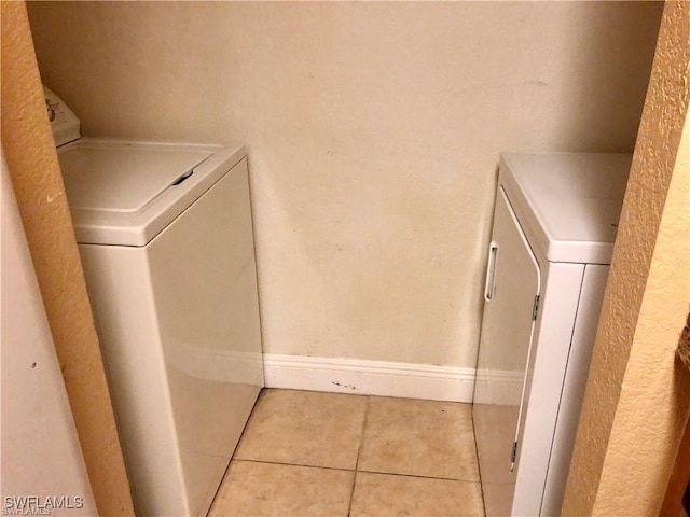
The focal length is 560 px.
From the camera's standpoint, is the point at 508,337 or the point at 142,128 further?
the point at 142,128

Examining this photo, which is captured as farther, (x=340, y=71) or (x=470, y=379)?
(x=470, y=379)

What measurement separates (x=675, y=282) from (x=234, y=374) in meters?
1.15

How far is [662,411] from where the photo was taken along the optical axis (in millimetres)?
714

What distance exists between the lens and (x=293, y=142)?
58.7 inches

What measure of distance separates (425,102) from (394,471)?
98 centimetres

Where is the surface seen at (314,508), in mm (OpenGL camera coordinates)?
(-78, -635, -1414)

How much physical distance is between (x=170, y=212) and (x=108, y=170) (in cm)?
29

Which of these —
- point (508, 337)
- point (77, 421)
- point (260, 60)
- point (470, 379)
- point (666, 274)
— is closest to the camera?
point (666, 274)

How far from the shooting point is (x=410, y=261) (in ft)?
5.23

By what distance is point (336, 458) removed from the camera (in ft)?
5.12

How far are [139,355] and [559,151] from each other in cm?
110

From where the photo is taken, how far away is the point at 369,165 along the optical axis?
1.49 meters

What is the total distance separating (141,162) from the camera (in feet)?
4.35

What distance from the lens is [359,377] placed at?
1.77 meters

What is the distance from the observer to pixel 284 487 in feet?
4.84

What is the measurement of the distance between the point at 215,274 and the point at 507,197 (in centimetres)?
71

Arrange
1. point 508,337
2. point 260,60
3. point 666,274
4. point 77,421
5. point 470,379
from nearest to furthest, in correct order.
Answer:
point 666,274 < point 77,421 < point 508,337 < point 260,60 < point 470,379

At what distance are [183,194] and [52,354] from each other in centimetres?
48

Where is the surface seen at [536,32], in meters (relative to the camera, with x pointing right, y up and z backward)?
(0.45, 0.53, -1.31)

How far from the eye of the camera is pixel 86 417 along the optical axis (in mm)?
853

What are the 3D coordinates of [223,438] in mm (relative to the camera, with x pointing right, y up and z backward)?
(-322, -479, -1480)

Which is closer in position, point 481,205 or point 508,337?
point 508,337
